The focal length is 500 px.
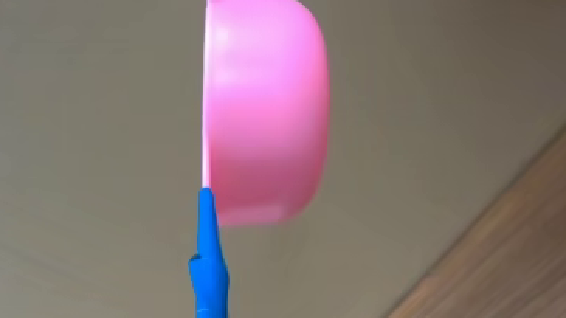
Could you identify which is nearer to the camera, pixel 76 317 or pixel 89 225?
pixel 89 225

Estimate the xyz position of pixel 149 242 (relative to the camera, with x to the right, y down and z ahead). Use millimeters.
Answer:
(-138, 86, 504)

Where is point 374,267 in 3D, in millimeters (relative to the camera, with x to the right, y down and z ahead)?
(106, 130, 611)

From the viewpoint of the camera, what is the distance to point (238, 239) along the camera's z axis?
0.535m

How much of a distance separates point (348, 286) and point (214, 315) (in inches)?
21.76

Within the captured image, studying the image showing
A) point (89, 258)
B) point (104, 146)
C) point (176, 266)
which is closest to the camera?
point (104, 146)

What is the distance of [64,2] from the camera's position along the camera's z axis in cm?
38.8

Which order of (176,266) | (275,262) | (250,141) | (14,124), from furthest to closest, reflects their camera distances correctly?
(275,262) → (176,266) → (14,124) → (250,141)

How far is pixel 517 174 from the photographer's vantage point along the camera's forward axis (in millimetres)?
615

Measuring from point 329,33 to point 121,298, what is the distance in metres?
0.345

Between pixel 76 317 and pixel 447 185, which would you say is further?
pixel 447 185

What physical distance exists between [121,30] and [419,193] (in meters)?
0.365

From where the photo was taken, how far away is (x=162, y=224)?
49.9 centimetres

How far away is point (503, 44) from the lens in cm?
53.6

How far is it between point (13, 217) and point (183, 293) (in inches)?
7.79

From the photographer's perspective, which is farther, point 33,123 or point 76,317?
point 76,317

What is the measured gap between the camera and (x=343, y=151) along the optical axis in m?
0.530

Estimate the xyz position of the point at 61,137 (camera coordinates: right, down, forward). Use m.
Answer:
(-0.199, -0.020, 0.431)

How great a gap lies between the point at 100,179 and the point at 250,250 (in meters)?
0.181

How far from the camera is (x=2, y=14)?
376 mm

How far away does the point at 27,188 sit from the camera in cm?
43.9

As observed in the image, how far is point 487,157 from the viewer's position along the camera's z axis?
1.941 feet
